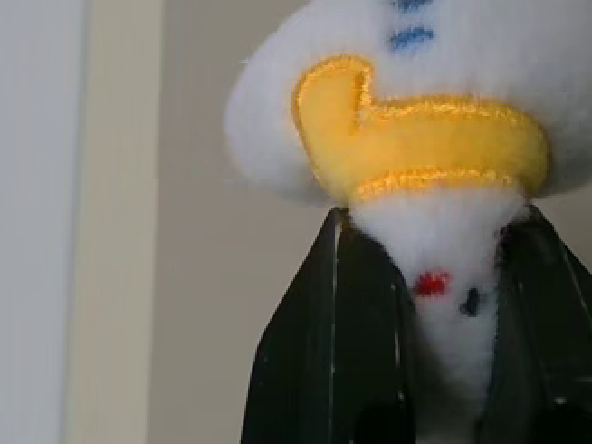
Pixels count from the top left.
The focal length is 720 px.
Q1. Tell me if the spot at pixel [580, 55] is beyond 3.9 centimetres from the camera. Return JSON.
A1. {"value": true}

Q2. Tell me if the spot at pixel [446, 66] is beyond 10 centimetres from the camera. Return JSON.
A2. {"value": false}

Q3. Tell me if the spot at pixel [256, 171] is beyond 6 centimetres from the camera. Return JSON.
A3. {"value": true}

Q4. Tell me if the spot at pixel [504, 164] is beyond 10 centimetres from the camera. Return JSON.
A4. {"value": false}

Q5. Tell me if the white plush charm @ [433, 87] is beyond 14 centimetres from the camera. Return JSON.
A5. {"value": false}

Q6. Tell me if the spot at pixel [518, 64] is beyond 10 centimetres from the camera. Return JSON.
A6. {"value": false}

